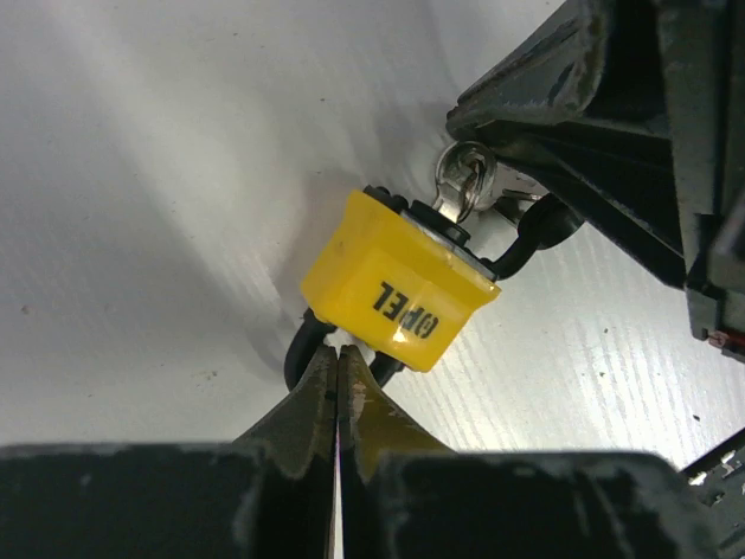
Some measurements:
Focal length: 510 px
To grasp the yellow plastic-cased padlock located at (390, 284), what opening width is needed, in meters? about 0.044 meters
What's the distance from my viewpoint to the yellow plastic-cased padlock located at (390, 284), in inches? about 5.3 inches
